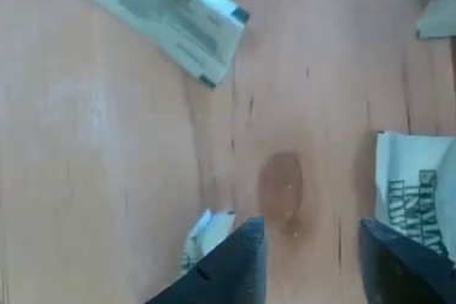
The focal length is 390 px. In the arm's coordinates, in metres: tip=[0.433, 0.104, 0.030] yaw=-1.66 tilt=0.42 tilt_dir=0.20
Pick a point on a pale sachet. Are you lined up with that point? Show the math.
Pale sachet: at (422, 163)
Going straight down, the gripper lands at: (320, 220)
Error right in the picture ≈ 0.035 m
Error up in the picture ≈ 0.020 m
Picture right, in the arm's axes = (cos(yaw), sin(yaw)) = (cos(-1.66), sin(-1.66)) = (-0.089, -0.996)
Picture up, in the arm's axes = (-sin(yaw), cos(yaw)) = (0.996, -0.089)
Move = error right · picture right + error up · picture up = 0.035 · (-0.089, -0.996) + 0.020 · (0.996, -0.089) = (0.017, -0.037) m
New position = tip + move = (0.433, 0.104) + (0.017, -0.037) = (0.450, 0.067) m
Length of the move = √(0.017² + (-0.037)²) = 0.041 m
Lined up (within 0.02 m)? 0.041 ≥ 0.02, so no
